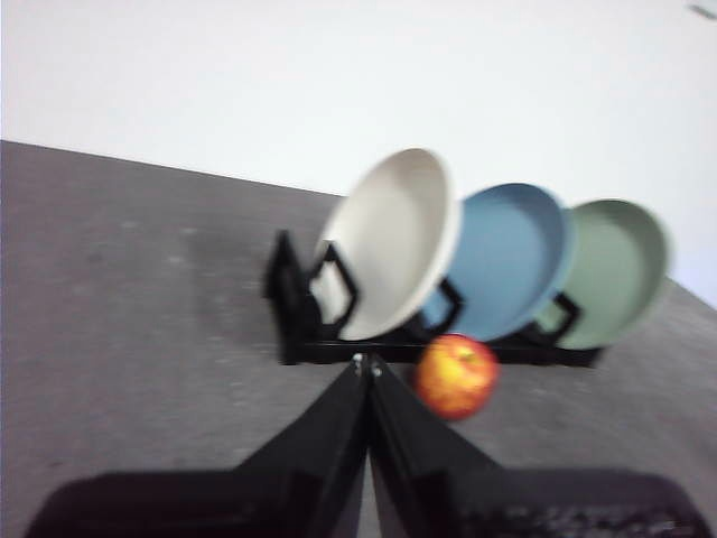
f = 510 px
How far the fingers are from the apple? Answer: about 32.1 centimeters
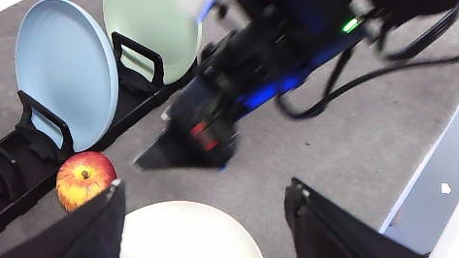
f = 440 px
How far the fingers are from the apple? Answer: about 40.6 centimeters
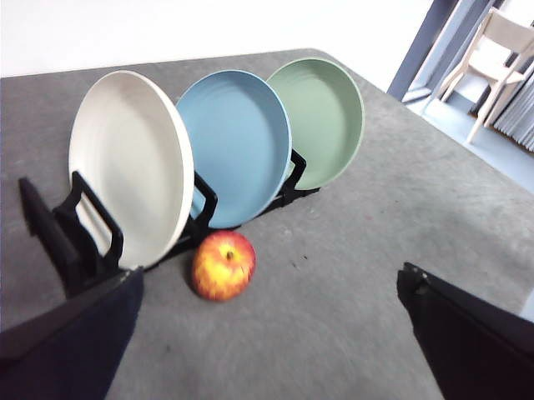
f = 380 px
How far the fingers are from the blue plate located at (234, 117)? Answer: about 39.8 centimeters
